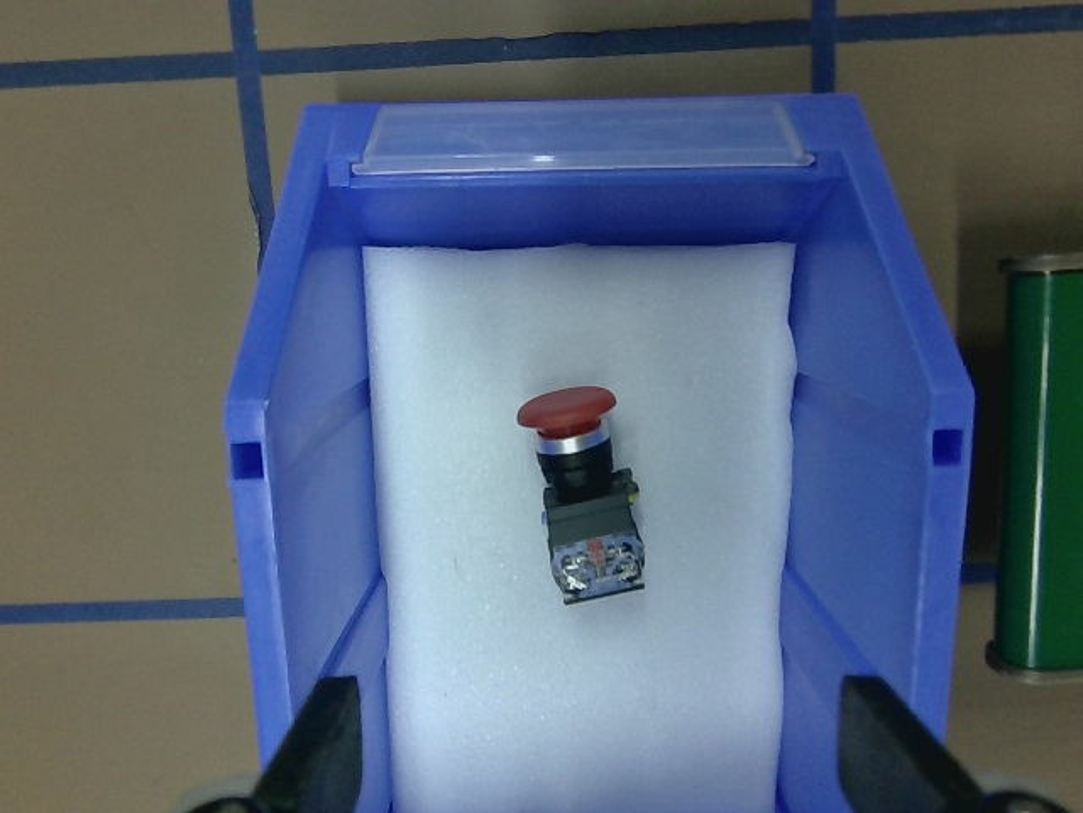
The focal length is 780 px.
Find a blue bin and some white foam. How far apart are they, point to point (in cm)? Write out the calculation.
Blue bin: pixel (772, 168), depth: about 26.9 cm
White foam: pixel (633, 702), depth: about 34.3 cm
Offset in the image plane: about 21.4 cm
Depth offset = 34.3 - 26.9 = 7.4 cm
Total distance = sqrt(offset in the image plane^2 + depth offset^2) = sqrt(21.4^2 + 7.4^2) = 22.6 cm
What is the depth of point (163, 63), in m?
0.323
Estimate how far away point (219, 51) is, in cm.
32.2
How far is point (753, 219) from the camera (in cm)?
29.5
